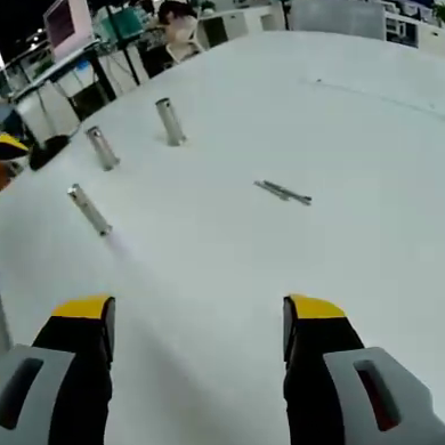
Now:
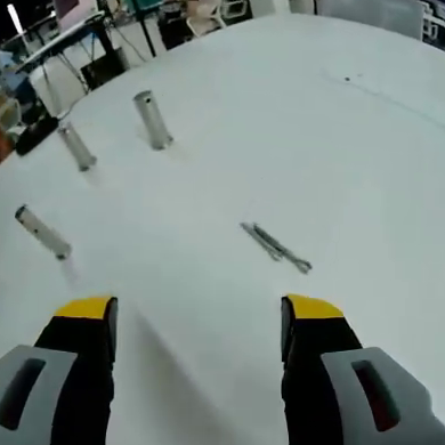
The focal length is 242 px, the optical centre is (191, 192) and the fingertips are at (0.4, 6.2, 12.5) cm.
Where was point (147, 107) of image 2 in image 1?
[166, 111]
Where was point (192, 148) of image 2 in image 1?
[204, 142]
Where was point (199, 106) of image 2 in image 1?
[202, 112]
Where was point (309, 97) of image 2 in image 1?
[293, 97]
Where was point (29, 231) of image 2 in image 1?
[78, 205]
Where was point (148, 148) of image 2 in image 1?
[166, 146]
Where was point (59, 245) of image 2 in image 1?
[101, 222]
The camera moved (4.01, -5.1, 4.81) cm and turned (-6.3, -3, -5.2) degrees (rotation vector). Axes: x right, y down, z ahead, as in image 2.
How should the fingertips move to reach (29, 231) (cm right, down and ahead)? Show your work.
Match in image 1: (78, 205)
Lens distortion: too large to triangulate
Depth ≈ 16.5 cm
Right of the camera ≈ -13.4 cm
Down from the camera ≈ 3.2 cm
Offset = (right, down, depth) − fingertips = (-13.4, 3.2, 16.5) − (0.4, 6.2, 12.5) = (-13.8, -3.0, 4.0) cm
Between the fingers? no
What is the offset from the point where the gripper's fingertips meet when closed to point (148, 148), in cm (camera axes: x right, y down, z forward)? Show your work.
Match in image 1: (166, 146)
Lens distortion: small
Corrected for the turn = (166, 146) rotated by (6.3, 3, 5.2) degrees = (184, 116)
Disparity in x = 184 − 148 = 36 px
Pixels from centre = 184 − 191 = -7 px
Depth = (focal length × move right − pixels from centre × move ahead) / disparity = (242 × 4.01 − (-7) × 4.81) / 36 = (970.42 − (-33.67)) / 36 = 1004.09 / 36 = 27.9 cm
Right of the camera ≈ -5.0 cm
Down from the camera ≈ -5.2 cm
Offset = (right, down, depth) − fingertips = (-5.0, -5.2, 27.9) − (0.4, 6.2, 12.5) = (-5.4, -11.4, 15.4) cm
Between the fingers? no
